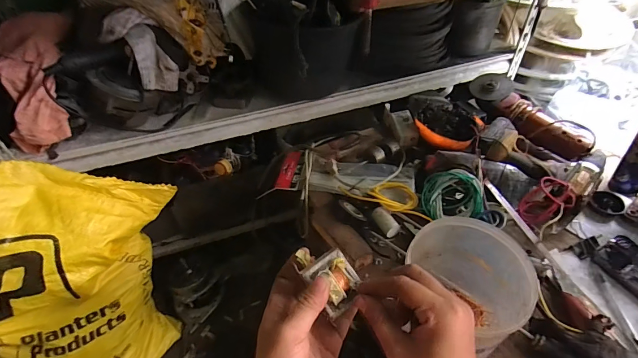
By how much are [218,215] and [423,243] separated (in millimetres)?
657

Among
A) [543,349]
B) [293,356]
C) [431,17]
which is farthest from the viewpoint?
[431,17]

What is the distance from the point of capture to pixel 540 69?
952mm

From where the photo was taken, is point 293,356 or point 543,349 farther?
point 543,349

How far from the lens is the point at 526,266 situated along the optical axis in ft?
1.229

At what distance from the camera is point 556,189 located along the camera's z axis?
605mm

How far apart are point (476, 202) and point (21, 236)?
72.7cm

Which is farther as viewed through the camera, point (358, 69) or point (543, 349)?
point (358, 69)

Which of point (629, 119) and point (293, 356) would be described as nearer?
point (293, 356)

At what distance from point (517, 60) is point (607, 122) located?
272 mm

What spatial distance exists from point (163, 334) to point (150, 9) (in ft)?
2.281

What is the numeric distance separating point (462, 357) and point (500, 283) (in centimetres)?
22.5

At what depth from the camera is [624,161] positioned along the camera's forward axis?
2.057 ft

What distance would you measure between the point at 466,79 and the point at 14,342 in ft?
3.596

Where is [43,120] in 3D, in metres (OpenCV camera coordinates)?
(-0.498, -0.106, 0.614)

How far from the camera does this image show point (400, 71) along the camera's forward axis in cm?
81.7

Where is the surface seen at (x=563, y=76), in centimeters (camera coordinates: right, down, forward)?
(66.5, -28.0, 92.7)

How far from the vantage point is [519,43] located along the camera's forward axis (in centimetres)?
87.3

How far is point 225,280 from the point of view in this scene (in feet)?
2.875

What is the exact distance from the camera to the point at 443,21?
2.592 feet

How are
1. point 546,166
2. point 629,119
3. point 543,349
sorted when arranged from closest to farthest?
point 543,349 → point 546,166 → point 629,119

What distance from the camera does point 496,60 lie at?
881 mm

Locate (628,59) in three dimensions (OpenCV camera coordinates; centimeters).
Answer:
(81.0, -31.3, 89.2)
